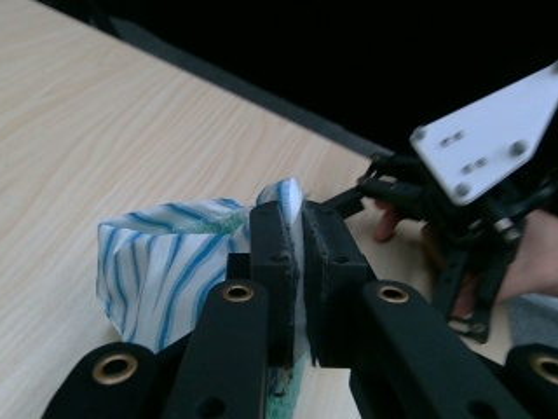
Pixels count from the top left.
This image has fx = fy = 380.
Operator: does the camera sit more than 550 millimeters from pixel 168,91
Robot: no
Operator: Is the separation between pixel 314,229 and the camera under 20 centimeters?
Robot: yes
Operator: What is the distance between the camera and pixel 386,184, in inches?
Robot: about 11.4 inches
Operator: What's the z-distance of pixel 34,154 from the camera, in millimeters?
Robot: about 272 millimeters
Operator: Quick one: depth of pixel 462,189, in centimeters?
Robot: about 20.8 centimeters
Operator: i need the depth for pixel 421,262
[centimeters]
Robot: about 32.5 centimeters
